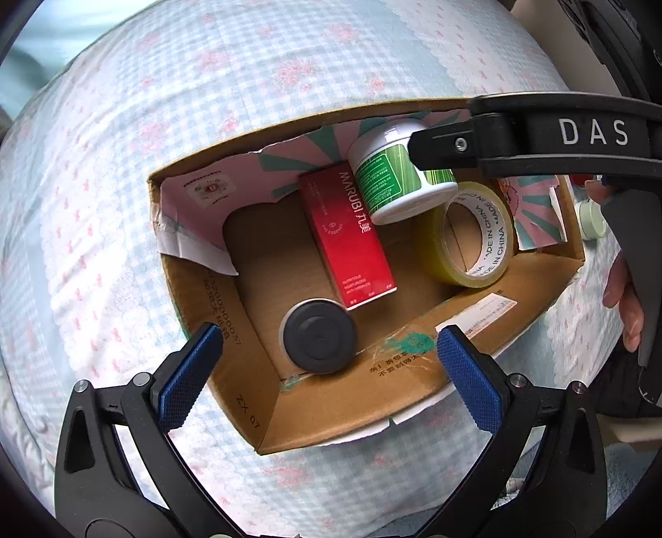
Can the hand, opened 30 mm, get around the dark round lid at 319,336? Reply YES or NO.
NO.
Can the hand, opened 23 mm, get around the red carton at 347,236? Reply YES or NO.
NO.
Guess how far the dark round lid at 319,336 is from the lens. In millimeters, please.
166 mm.
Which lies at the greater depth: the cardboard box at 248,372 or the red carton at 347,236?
The red carton.
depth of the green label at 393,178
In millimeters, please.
147 mm.
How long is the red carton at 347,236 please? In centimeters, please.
10.2 cm.
